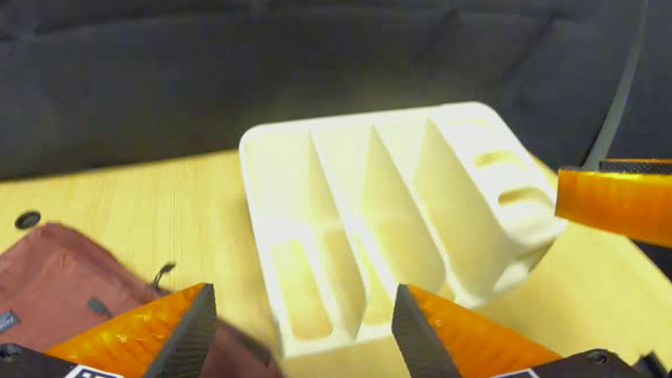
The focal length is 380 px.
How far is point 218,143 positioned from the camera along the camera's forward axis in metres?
0.593

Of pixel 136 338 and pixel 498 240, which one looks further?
pixel 498 240

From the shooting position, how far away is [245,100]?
0.533 metres

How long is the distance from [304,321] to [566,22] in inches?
29.95

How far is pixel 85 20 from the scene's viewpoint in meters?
0.336

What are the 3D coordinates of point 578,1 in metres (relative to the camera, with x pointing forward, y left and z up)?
(0.525, -0.502, 0.397)

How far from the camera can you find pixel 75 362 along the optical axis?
7.3 centimetres

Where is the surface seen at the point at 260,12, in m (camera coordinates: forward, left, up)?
(0.417, 0.094, 0.259)

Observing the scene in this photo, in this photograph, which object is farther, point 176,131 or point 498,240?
point 176,131

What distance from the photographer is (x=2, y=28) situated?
29.3 cm

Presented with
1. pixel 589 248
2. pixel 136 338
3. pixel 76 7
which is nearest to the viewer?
pixel 136 338

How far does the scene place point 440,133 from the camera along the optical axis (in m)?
0.445

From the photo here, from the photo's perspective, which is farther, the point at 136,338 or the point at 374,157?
the point at 374,157

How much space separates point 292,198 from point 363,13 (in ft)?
1.026

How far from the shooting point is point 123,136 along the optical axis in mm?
513

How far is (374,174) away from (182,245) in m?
0.293

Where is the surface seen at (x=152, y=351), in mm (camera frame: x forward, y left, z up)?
(90, 52, -57)

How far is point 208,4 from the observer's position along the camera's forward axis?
1.251 ft

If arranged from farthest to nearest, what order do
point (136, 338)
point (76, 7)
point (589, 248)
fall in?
point (589, 248) → point (76, 7) → point (136, 338)

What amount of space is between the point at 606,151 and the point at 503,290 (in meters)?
0.870

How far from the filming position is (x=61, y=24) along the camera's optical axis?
12.87 inches

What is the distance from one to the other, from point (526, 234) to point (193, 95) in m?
0.484

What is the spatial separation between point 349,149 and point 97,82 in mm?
368
